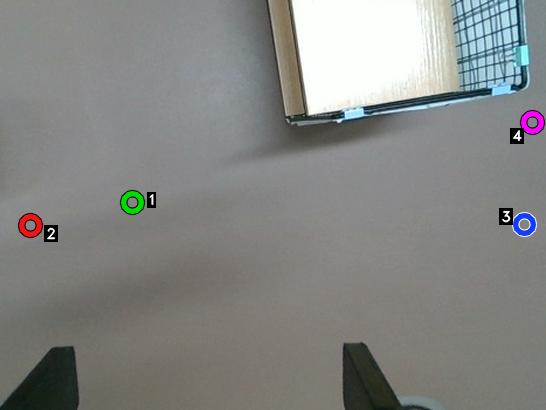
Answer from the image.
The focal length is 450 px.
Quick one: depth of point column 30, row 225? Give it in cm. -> 58.5 cm
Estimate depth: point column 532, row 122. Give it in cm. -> 64.5 cm
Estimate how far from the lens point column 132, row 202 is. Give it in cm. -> 59.7 cm
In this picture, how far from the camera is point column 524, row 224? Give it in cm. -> 66.9 cm
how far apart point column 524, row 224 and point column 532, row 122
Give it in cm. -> 14.5 cm
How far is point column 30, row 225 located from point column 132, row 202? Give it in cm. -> 14.1 cm
